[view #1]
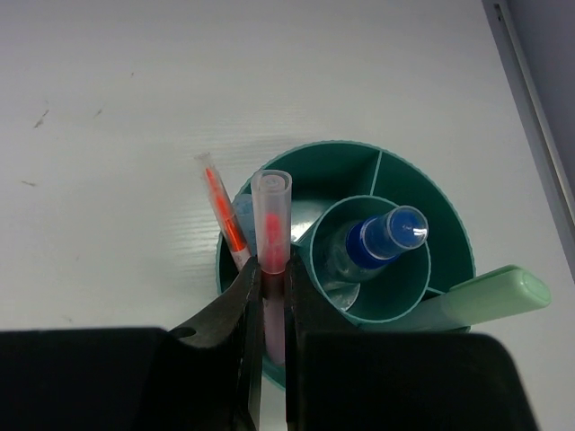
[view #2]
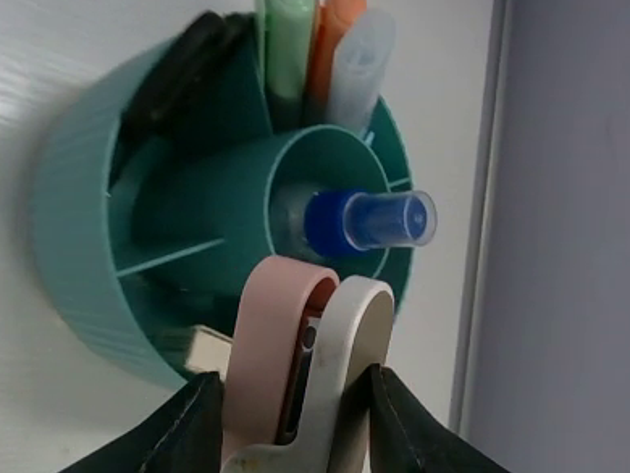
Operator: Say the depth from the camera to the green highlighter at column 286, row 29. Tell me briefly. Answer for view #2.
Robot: Estimated at 21.3 centimetres.
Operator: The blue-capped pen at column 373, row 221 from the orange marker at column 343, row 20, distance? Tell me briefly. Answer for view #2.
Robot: Close to 6.8 centimetres.
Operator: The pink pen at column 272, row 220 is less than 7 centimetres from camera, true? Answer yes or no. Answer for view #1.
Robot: No.
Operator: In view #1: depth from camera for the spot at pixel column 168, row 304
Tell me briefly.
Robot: Around 25.7 centimetres.
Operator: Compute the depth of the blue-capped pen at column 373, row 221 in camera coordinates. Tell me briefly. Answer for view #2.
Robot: Maybe 20.0 centimetres.
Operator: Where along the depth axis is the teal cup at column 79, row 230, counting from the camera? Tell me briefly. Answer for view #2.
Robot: Estimated at 20.7 centimetres.
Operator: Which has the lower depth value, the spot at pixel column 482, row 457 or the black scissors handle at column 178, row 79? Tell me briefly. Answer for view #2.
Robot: The spot at pixel column 482, row 457 is closest.
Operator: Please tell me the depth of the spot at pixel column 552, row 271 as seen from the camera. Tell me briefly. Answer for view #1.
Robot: About 32.6 centimetres from the camera.
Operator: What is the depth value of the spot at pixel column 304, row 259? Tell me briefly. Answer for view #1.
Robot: Around 17.1 centimetres.
